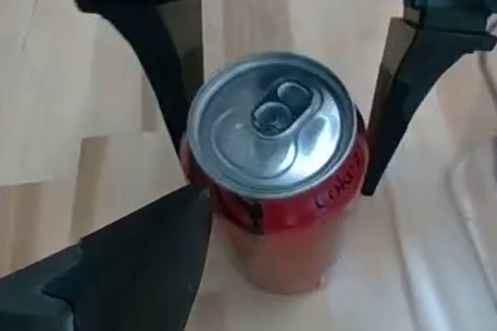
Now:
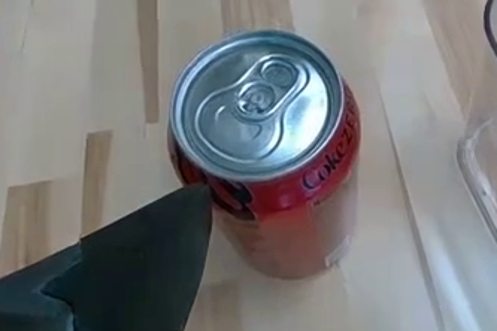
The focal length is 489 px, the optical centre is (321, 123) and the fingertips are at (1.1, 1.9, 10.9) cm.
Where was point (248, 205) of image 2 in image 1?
[258, 220]
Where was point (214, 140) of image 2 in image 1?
[229, 156]
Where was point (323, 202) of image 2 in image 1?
[328, 222]
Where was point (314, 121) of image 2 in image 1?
[327, 143]
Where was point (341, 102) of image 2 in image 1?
[353, 126]
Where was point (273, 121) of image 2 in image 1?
[288, 141]
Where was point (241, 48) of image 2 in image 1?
[259, 68]
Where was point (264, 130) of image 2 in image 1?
[278, 150]
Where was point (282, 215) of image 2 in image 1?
[288, 233]
